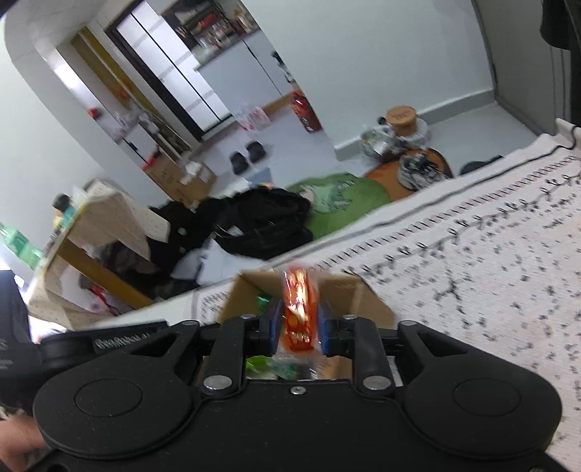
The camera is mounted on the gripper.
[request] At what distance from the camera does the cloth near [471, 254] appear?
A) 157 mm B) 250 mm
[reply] B
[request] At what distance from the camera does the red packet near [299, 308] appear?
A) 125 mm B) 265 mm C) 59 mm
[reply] A
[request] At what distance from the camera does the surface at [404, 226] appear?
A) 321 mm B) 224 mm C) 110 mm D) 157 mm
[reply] A
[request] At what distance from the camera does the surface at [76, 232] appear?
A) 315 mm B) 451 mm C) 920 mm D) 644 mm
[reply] C
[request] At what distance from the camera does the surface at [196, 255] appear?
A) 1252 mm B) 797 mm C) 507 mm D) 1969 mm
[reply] A
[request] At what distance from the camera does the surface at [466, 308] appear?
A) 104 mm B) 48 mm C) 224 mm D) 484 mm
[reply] C
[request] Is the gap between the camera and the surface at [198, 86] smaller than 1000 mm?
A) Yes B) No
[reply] B
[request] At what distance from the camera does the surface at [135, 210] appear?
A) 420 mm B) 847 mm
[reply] B
